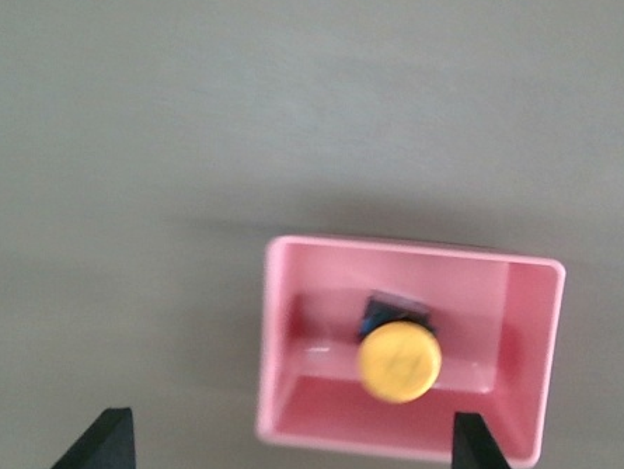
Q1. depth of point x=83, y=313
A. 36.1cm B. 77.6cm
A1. A

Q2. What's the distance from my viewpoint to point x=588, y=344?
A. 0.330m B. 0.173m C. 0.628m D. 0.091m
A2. A

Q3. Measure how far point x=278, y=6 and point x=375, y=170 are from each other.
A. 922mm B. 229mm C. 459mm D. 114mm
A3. D

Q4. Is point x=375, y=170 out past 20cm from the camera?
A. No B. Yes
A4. B

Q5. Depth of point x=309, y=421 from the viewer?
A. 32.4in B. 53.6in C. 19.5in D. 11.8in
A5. D

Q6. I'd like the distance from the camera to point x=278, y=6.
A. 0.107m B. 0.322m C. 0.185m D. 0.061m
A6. B

